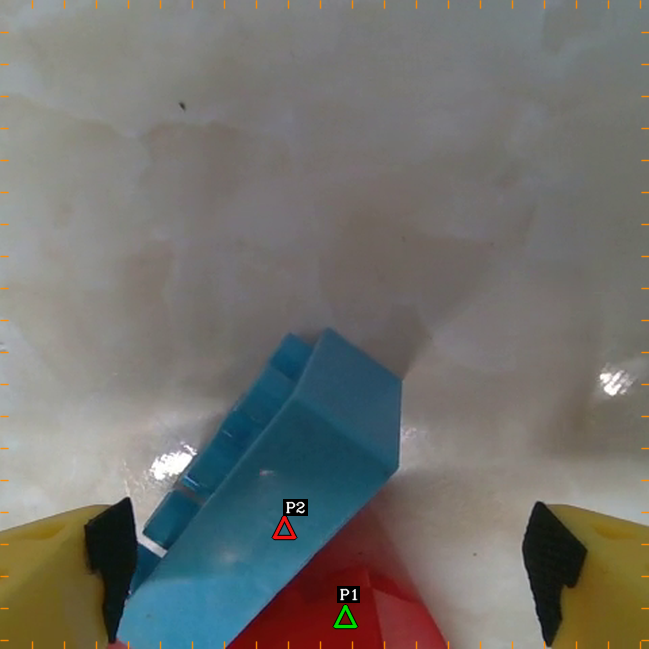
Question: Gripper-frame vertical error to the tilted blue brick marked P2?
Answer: up by 0.9 centimeters

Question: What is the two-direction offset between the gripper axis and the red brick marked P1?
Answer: right by 0.3 centimeters, then down by 2.4 centimeters

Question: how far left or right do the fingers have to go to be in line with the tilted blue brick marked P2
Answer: left by 0.7 centimeters

